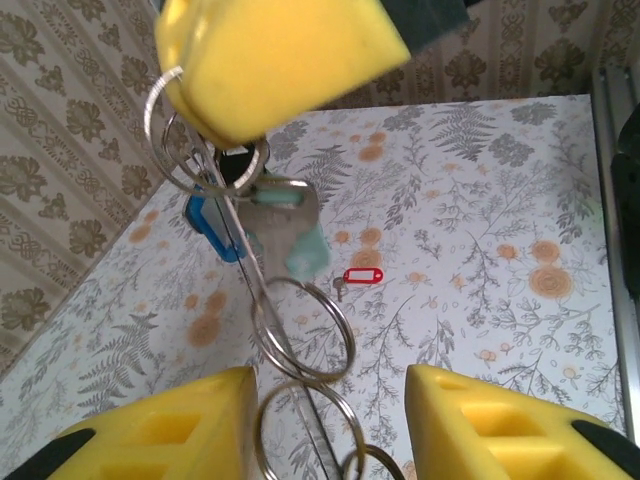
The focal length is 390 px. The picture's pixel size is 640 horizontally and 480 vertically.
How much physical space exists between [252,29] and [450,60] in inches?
27.64

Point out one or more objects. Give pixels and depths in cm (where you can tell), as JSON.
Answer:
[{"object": "blue tag", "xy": [208, 226]}, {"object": "red-tagged key", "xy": [362, 276], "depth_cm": 47.0}, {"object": "keyring", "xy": [300, 330]}]

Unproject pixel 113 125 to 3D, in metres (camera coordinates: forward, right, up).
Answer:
(0.689, -0.375, 0.205)

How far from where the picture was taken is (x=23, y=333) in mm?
581

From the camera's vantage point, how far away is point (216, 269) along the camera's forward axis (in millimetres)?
552

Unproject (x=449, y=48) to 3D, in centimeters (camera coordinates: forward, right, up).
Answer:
(65.1, 21.2, 32.4)

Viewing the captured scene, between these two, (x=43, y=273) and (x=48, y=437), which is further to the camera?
(x=43, y=273)

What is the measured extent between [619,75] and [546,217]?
1.026ft

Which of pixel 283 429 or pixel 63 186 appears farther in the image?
pixel 63 186

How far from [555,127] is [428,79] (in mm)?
250

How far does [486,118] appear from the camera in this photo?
1.981ft

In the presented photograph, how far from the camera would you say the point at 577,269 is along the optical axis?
0.403m

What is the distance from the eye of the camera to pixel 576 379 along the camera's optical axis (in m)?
0.337

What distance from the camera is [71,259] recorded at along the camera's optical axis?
2.093ft

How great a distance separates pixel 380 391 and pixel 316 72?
360 mm

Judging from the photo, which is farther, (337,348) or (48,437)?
(48,437)

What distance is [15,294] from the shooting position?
0.569 meters

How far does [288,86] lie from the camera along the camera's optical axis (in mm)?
70
